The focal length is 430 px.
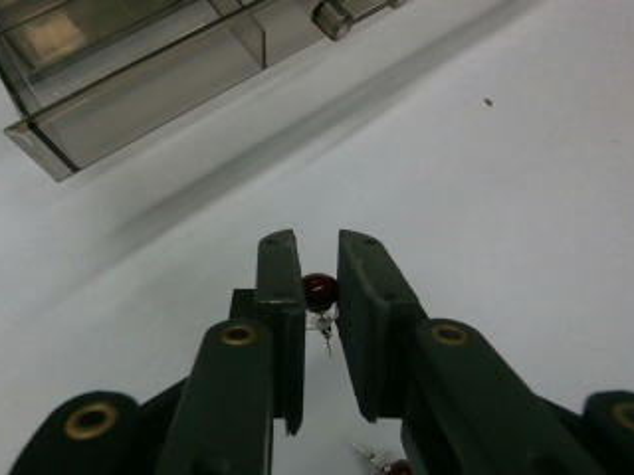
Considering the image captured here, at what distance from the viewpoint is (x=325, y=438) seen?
0.14 m

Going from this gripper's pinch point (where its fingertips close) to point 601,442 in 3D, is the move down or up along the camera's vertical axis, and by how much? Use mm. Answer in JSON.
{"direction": "down", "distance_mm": 18}

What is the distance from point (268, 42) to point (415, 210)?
0.265 feet

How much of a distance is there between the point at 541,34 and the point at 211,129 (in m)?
0.16

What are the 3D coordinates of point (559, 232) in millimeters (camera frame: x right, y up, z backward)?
(90, 2, -167)

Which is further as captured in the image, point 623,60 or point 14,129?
point 623,60

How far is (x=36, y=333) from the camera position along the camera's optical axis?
0.469 feet

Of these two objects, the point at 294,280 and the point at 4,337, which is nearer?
the point at 294,280

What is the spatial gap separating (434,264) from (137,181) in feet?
0.39

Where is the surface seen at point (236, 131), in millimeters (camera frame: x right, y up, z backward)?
(-34, 44, -178)

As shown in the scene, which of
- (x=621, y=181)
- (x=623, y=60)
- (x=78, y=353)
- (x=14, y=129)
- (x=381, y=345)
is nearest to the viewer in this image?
(x=381, y=345)

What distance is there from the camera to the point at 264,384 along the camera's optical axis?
6.0 cm

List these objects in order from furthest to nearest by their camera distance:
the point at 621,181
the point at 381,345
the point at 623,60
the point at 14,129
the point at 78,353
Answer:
the point at 623,60
the point at 621,181
the point at 78,353
the point at 14,129
the point at 381,345

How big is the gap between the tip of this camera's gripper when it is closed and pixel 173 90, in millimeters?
71

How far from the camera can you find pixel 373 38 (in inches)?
7.88

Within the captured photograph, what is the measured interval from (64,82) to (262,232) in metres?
0.12

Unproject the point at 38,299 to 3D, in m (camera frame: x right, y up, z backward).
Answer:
(-0.101, -0.023, -0.147)

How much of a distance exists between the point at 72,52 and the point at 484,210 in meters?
0.19

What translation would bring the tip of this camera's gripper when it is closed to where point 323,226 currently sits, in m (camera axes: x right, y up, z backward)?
(0.002, 0.012, -0.050)

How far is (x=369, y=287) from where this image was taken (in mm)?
80

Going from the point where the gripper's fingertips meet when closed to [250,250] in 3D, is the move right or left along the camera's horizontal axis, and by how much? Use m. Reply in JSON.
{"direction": "left", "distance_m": 0.025}

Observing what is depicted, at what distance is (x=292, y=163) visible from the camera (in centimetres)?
17.4

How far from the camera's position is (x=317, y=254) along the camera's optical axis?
160 mm

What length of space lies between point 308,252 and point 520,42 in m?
0.14

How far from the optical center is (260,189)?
0.17m

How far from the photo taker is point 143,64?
11.3 centimetres
